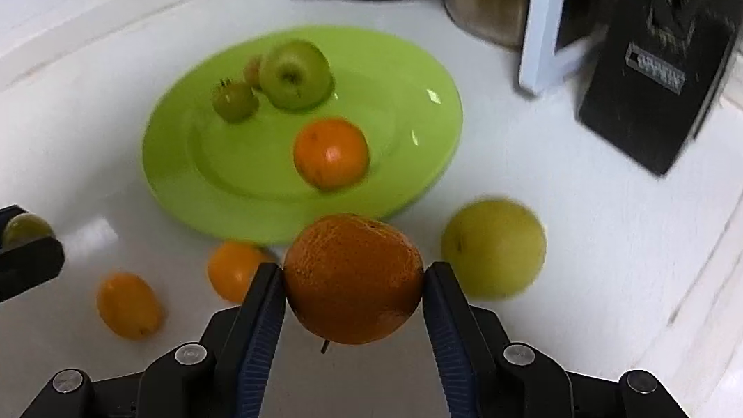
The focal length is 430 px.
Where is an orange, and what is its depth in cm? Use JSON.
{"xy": [353, 270], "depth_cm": 10.8}
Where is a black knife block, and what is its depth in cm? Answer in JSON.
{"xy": [654, 82], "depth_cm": 22.0}
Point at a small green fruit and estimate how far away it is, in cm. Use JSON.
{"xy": [492, 242], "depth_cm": 17.7}
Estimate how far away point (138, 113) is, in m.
0.335
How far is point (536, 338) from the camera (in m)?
0.181
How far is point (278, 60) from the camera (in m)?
0.283
